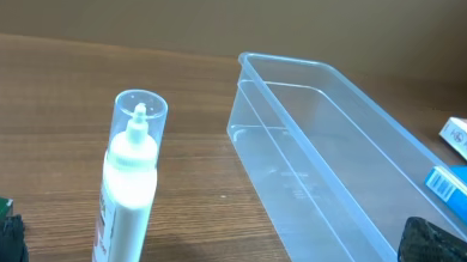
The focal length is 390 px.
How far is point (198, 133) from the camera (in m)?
0.459
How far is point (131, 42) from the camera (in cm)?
61.7
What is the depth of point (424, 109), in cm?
71.8
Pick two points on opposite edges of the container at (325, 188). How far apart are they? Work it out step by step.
Actual span ≈ 15.6 cm
Edge pixels: (269, 212), (412, 136)
Apparent span = √((412 − 269)² + (212 − 136)²) = 162 px
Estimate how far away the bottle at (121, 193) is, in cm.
21.7
